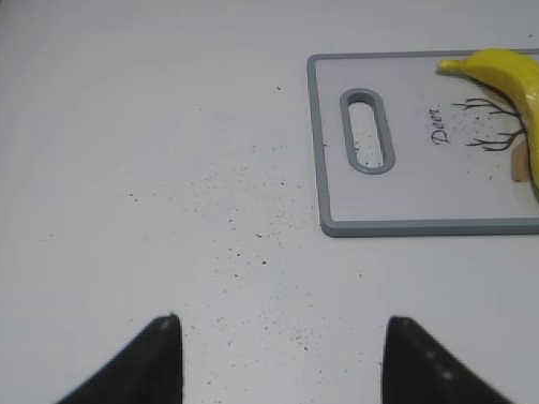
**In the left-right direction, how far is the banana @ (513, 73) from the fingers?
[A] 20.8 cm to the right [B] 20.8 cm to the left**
[A]

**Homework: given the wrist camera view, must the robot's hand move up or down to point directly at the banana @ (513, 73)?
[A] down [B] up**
[B]

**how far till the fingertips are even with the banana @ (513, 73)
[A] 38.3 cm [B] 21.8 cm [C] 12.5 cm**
[A]

